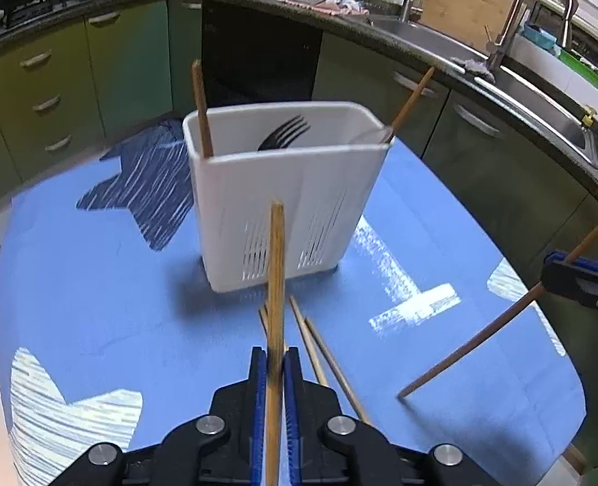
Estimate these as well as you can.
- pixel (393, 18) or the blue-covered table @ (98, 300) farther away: Pixel (393, 18)
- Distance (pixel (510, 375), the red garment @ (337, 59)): Not in this picture
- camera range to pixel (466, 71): 0.696 meters
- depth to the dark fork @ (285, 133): 0.257 meters
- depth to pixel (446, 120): 0.750 meters
